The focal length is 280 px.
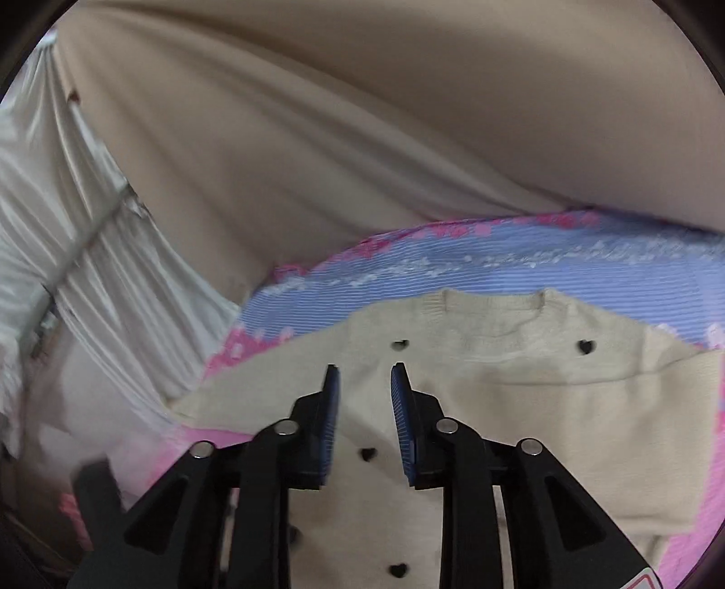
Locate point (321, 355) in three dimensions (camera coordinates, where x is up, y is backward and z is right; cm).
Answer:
(-8.7, -43.9, -6.5)

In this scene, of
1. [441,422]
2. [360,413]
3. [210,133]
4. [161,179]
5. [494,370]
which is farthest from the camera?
[161,179]

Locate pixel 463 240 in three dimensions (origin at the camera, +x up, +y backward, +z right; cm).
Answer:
(10.2, -43.8, 17.1)

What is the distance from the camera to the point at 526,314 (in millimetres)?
278

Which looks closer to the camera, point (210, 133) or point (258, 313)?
point (210, 133)

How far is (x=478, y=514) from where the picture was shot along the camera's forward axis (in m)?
0.044

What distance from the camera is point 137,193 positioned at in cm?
45.6

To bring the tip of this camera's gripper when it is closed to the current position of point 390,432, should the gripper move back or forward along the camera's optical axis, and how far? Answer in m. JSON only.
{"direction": "forward", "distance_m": 0.169}

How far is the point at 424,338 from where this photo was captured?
35.2 cm

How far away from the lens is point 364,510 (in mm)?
255

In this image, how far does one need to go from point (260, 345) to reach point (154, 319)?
1.066ft

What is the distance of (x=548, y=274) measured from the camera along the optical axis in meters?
0.295

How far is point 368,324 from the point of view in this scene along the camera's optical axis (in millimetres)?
422

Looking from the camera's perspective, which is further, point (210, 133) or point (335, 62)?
point (210, 133)

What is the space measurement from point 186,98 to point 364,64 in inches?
13.07

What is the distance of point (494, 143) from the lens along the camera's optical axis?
0.949 ft

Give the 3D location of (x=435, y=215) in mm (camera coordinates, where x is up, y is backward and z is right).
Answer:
(158, -487, 138)

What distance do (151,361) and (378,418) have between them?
61.2 centimetres

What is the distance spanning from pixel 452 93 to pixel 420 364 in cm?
32.6

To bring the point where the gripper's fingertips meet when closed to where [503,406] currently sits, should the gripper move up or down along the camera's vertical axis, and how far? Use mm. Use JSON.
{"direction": "down", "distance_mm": 72}

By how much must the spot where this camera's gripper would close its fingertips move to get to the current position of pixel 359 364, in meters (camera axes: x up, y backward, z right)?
(-0.052, -0.258, -0.004)

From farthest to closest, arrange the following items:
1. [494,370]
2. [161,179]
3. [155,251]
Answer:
[155,251], [161,179], [494,370]

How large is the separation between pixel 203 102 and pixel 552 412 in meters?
0.649

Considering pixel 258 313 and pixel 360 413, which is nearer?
pixel 360 413

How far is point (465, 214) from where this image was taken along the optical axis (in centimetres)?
45.5

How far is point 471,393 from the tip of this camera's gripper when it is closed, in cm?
19.9

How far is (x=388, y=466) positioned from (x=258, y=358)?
0.359 meters
